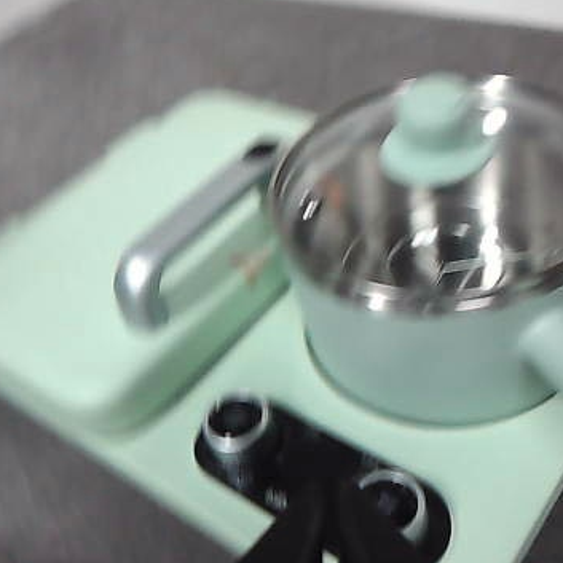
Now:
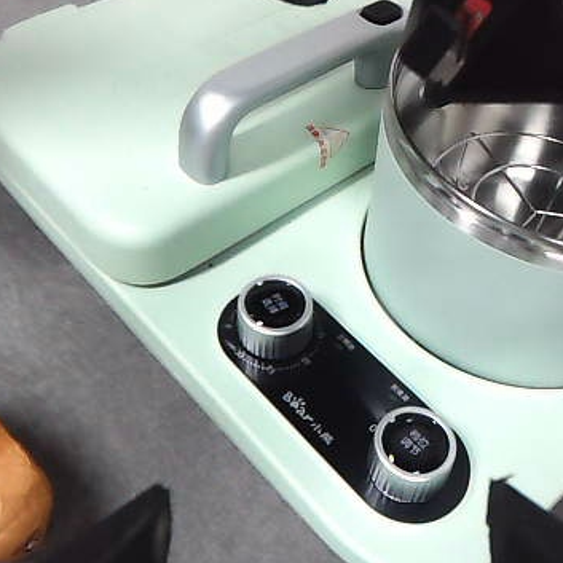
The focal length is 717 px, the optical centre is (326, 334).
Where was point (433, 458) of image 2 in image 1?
[405, 512]
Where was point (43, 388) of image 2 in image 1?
[65, 553]
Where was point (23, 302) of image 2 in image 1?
[32, 480]
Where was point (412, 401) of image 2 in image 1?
[380, 466]
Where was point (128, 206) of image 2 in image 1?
[89, 370]
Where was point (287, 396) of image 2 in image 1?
[270, 494]
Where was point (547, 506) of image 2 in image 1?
[530, 527]
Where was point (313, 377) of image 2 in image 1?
[288, 471]
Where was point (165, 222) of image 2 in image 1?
[123, 374]
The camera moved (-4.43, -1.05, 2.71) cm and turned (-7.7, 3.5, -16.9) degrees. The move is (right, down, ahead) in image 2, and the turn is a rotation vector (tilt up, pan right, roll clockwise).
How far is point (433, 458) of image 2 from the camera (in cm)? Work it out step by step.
Match in image 1: (405, 512)
Lens distortion: small
Without the rotation = (405, 512) rotated by (7.7, -3.5, 16.9) degrees = (320, 422)
Disparity in x = 320 - 433 = -113 px
Pixels from centre = 320 - 326 = -6 px
Depth = (focal length · move right - pixels from centre · move ahead) / disparity = (717 · (-4.43) - (-6) · 2.71) / (-113) = (-3176.31 - (-16.26)) / (-113) = -3160.05 / (-113) = 28.0 cm
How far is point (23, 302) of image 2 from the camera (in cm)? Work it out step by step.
Match in image 1: (32, 480)
Lens distortion: small
Without the rotation = (32, 480) rotated by (7.7, -3.5, 16.9) degrees = (-33, 287)
Disparity in x = -33 - 23 = -56 px
Pixels from centre = -33 - 326 = -359 px
Depth = (focal length · move right - pixels from centre · move ahead) / disparity = (717 · (-4.43) - (-359) · 2.71) / (-56) = (-3176.31 - (-972.89)) / (-56) = -2203.42 / (-56) = 39.3 cm
